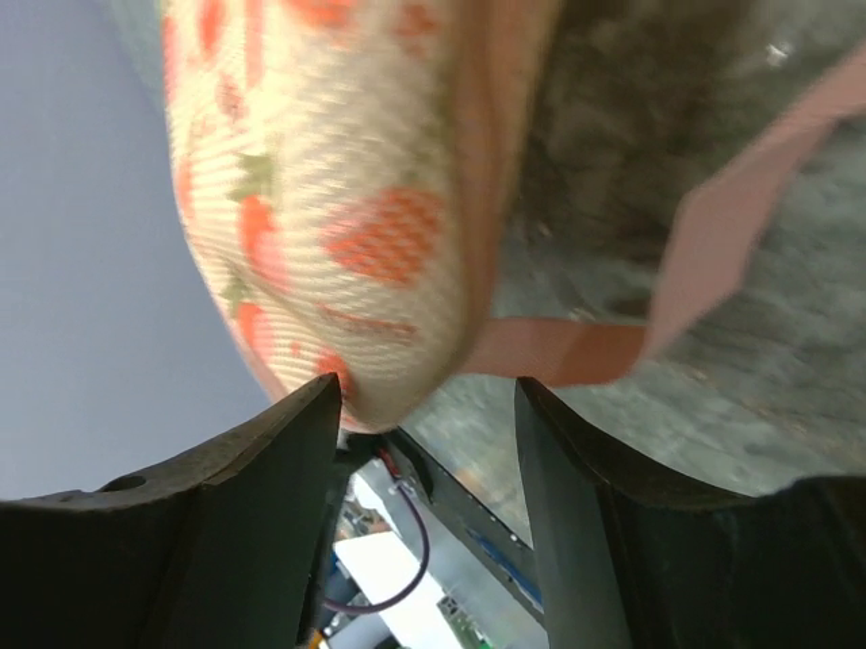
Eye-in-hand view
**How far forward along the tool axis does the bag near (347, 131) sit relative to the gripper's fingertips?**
Approximately 0.6 cm.

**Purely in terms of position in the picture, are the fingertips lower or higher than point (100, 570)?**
In the picture, the fingertips appear higher than point (100, 570).

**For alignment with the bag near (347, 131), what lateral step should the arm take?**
Roughly 1.2 cm left for the bag near (347, 131).

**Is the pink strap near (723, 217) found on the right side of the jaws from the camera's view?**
Yes

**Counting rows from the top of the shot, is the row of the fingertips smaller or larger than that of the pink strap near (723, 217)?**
The row number is larger for the fingertips.

